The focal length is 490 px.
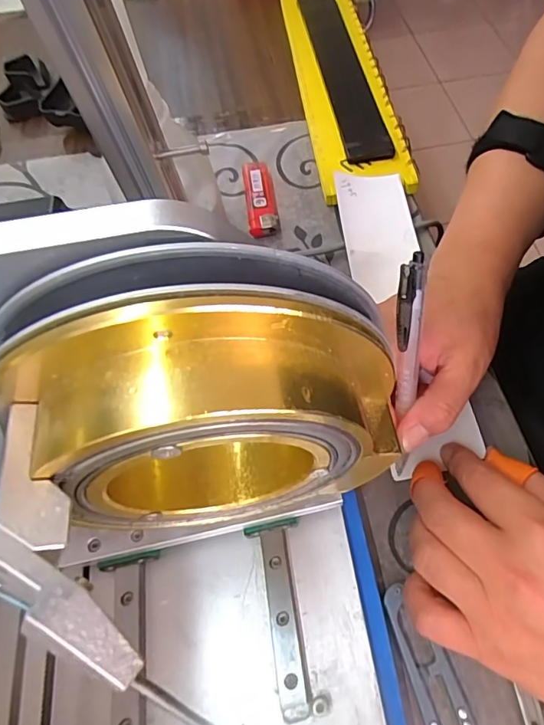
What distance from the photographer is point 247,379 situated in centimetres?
12.0

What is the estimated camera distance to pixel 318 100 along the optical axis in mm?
449

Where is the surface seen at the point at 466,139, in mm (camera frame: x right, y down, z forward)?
(594, -680, 1367)

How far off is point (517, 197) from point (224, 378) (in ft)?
0.883

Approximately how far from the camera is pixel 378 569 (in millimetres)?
272

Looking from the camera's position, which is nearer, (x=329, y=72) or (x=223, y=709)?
(x=223, y=709)

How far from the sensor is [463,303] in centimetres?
26.8

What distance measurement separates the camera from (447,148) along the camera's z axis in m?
1.353

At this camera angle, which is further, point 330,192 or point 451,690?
point 330,192

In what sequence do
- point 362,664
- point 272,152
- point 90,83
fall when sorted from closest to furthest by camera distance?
point 90,83, point 362,664, point 272,152

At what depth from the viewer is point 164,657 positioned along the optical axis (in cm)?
25.0

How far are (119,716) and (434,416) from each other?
19.7 centimetres

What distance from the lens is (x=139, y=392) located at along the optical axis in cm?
11.9

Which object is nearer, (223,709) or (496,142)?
(223,709)

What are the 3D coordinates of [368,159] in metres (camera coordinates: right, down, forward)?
(0.086, -0.177, 0.406)

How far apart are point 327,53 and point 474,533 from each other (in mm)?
475

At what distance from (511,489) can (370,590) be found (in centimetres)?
8.9

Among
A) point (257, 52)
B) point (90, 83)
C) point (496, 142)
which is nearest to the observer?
point (90, 83)

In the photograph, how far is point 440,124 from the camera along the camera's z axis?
4.507 ft

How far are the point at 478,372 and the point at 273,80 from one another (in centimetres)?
40.7

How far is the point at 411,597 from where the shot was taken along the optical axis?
23.5cm

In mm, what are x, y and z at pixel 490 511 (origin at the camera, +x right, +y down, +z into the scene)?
(108, 72, 228)

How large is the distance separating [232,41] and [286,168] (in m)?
0.216
